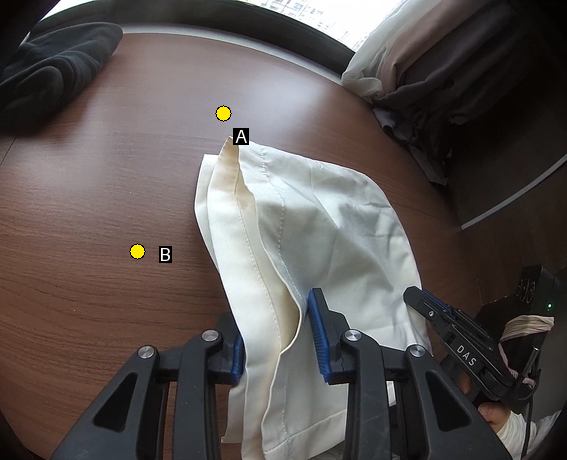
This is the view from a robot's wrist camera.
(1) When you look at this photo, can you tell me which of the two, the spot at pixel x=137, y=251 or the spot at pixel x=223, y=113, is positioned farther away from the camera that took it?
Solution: the spot at pixel x=223, y=113
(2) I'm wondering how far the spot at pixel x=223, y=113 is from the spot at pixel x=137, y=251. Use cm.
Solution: 16.7 cm
